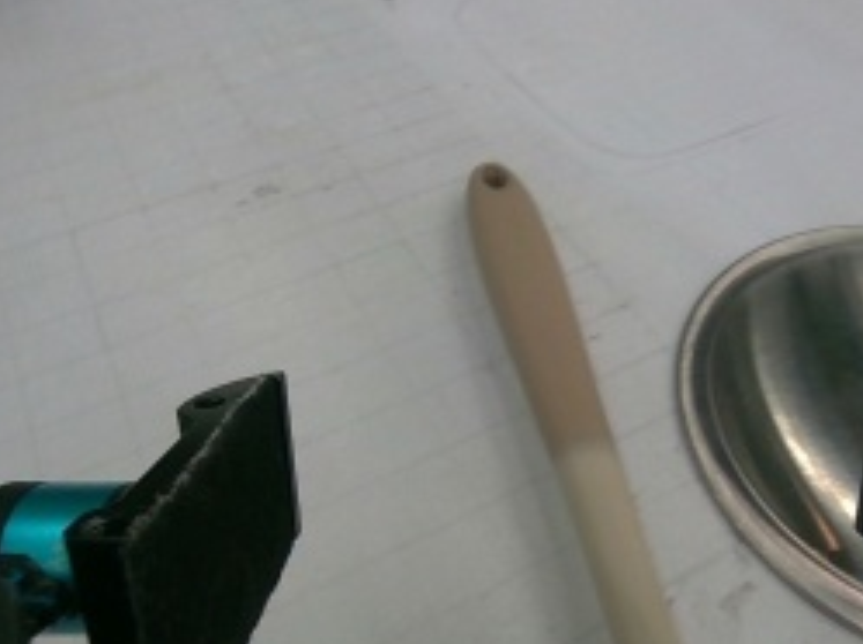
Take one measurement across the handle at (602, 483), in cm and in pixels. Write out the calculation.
True size ≈ 1.6 cm
Opposite edges: (565, 496), (625, 476)
Apparent size = √((625 − 565)² + (496 − 476)²) = 63 px
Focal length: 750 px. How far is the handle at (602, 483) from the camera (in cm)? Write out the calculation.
Depth = focal length × true size / apparent size = 750 × 1.6 / 63 = 19.0 cm
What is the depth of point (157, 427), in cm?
20.2
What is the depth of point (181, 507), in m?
0.070
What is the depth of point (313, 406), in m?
0.207
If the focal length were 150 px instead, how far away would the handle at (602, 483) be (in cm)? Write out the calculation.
Depth = focal length × true size / apparent size = 150 × 1.6 / 63 = 3.8 cm
